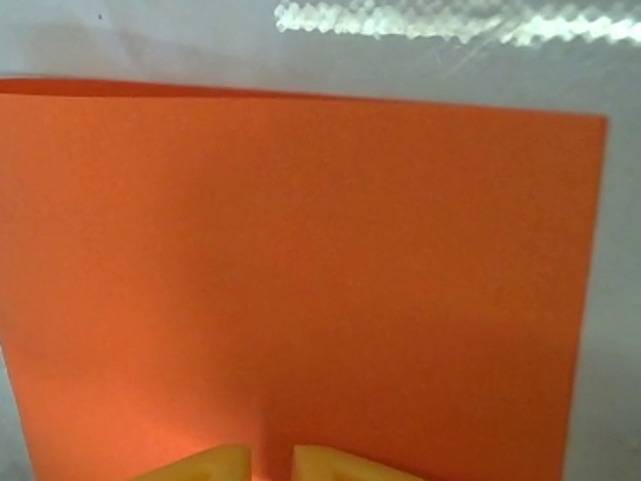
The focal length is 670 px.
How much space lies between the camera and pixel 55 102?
9.5cm

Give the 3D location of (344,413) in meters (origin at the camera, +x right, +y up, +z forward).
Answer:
(0.003, -0.022, 0.087)

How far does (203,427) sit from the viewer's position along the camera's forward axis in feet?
0.340

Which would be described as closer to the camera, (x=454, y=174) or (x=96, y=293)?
(x=454, y=174)

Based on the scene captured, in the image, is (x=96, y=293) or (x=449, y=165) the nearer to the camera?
(x=449, y=165)

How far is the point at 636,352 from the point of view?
0.065m

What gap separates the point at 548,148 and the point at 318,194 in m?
0.026

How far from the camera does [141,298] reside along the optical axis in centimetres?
10.1

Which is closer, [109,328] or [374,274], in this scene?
[374,274]

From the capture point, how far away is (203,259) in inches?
3.57

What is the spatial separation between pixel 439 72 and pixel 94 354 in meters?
0.078

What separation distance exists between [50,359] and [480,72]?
0.095m

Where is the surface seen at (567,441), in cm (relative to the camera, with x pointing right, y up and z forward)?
(2.5, -2.1, 7.1)

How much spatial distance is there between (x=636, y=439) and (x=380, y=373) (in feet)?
0.091

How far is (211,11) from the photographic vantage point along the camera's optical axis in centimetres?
7.8

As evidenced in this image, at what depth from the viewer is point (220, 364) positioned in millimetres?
96

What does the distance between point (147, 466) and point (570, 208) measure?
0.283 ft

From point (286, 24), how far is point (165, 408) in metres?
0.065

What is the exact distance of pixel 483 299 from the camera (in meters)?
0.071

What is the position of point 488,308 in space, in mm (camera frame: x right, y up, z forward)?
(17, -7, 71)

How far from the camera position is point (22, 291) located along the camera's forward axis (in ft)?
0.387
